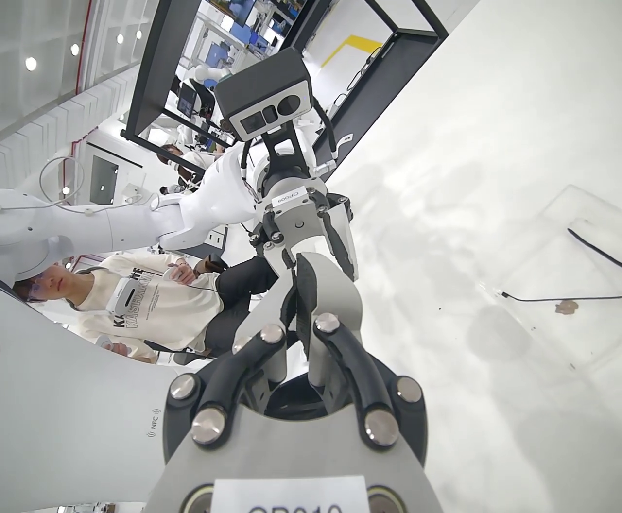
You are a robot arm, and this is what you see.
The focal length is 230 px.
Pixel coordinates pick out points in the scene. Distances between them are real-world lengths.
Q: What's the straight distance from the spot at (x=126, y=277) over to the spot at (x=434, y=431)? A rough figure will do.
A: Just about 1019 mm.
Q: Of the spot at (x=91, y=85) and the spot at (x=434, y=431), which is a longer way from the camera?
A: That's the spot at (x=91, y=85).
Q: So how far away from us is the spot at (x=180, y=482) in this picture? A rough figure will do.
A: About 48 mm.
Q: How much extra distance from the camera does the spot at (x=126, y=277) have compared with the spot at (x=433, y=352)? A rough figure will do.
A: 626 mm behind.
